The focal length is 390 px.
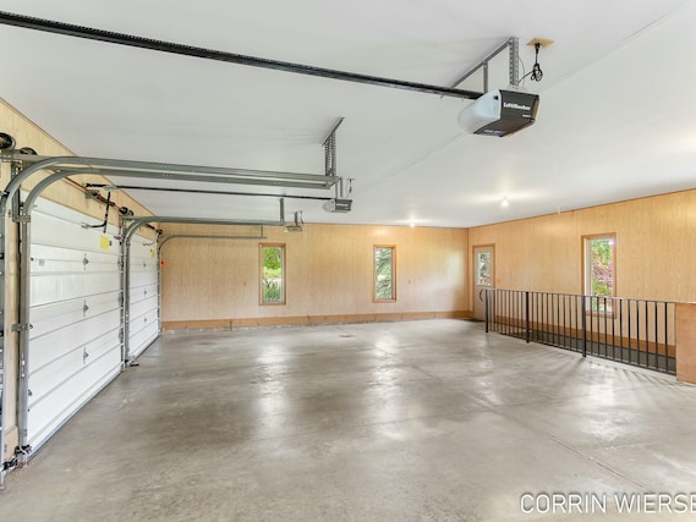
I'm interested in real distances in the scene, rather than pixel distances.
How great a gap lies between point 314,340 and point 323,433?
437cm

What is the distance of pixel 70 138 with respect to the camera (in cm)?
349

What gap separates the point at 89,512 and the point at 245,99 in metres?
2.68

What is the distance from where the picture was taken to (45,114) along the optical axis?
2953 millimetres

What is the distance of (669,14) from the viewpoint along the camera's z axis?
171cm

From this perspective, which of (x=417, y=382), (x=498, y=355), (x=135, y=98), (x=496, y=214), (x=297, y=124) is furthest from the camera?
(x=496, y=214)

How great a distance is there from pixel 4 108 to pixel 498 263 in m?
9.57

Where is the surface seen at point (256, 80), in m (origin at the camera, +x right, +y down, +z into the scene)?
(-0.56, -1.11, 2.39)

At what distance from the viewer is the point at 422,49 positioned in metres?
2.06

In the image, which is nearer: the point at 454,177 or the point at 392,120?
the point at 392,120

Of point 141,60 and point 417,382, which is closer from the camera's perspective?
point 141,60

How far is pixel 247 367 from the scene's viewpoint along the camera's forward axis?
549 centimetres

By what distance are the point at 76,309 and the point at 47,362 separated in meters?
0.76

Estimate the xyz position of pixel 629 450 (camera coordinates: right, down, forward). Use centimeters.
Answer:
(207, 139, 280)

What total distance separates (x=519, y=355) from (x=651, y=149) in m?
3.46

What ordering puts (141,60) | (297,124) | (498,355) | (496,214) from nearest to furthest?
(141,60), (297,124), (498,355), (496,214)

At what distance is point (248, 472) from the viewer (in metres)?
2.61

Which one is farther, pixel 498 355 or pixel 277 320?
pixel 277 320

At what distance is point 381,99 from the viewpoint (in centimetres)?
267

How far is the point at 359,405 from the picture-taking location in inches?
152

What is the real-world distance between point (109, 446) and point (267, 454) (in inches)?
50.2

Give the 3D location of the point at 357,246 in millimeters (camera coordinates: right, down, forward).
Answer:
(264, -382, 10200)

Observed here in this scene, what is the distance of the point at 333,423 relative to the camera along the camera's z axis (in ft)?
11.2
